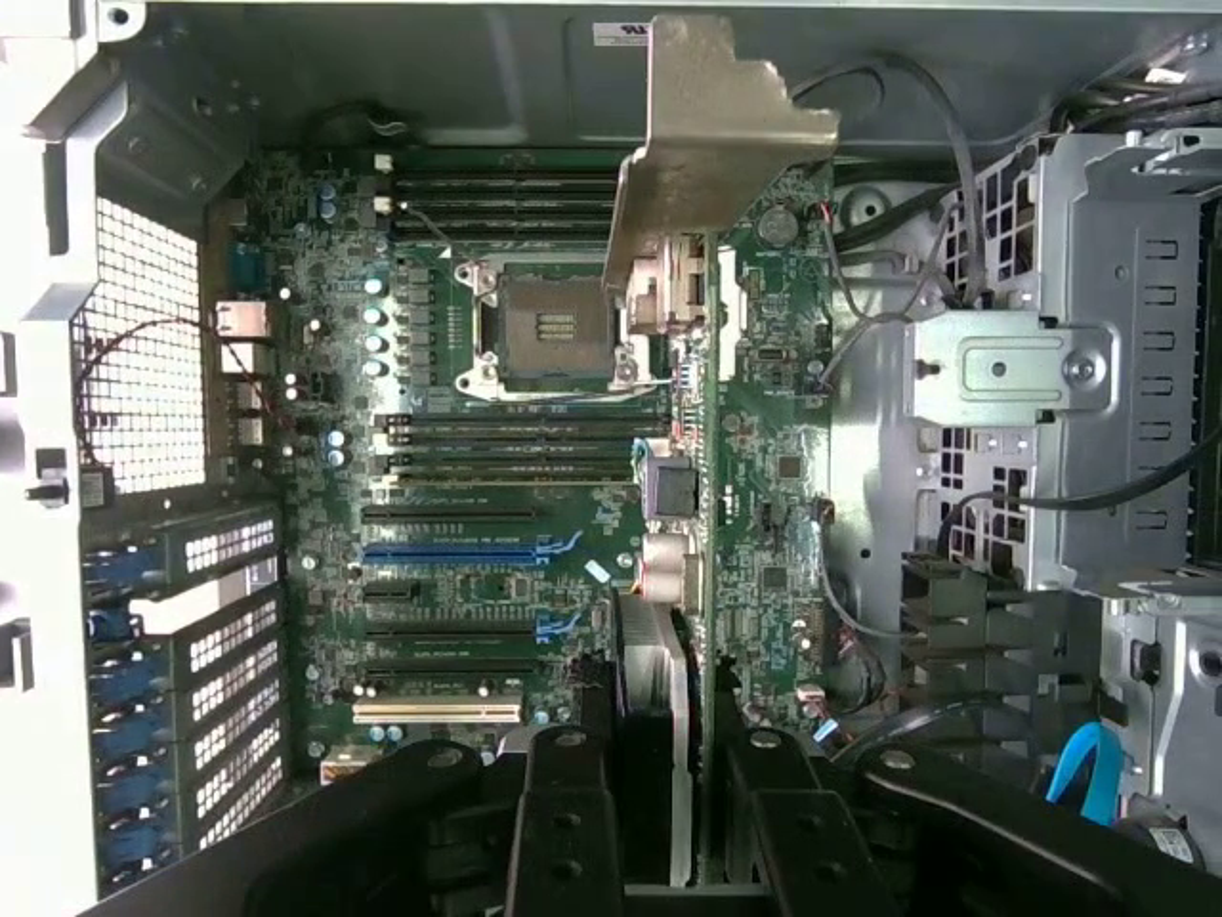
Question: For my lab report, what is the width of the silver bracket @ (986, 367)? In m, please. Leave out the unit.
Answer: 0.047

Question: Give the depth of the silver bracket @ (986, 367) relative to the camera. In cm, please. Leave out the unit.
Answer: 31.3

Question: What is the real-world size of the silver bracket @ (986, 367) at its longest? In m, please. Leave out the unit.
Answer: 0.088

